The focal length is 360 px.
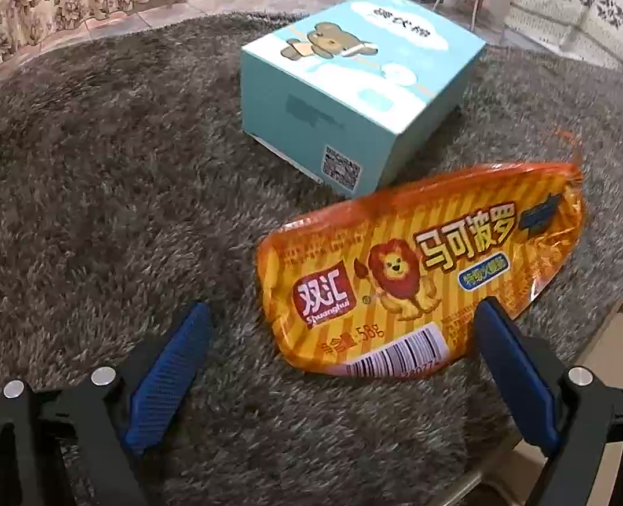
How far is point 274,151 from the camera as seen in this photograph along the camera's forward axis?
0.150 metres

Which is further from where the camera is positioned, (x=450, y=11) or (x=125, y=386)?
(x=450, y=11)

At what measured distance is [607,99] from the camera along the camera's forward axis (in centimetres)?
22.6

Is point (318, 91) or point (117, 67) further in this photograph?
point (117, 67)

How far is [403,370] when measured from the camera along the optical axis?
10.4 cm

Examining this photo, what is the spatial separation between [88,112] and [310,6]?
1.975 metres

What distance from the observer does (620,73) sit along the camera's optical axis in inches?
10.72

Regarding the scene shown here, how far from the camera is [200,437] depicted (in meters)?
0.091

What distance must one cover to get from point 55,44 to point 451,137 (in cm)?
208.2

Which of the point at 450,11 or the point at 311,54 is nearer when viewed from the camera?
the point at 311,54

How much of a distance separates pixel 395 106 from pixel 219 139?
0.081 m

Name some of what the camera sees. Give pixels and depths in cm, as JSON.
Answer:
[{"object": "teal box", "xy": [353, 100], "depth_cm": 10.9}, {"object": "orange snack wrapper", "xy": [422, 268], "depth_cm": 11.5}]

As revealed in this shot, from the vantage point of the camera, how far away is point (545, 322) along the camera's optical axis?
0.119 m

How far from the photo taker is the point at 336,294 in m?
0.108

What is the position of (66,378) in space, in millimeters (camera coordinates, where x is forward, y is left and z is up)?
(91, 80, -43)

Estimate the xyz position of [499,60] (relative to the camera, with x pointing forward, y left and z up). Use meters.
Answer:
(0.221, -0.146, 0.147)

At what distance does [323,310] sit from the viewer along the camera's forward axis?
4.16 inches

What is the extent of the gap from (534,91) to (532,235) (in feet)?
0.513
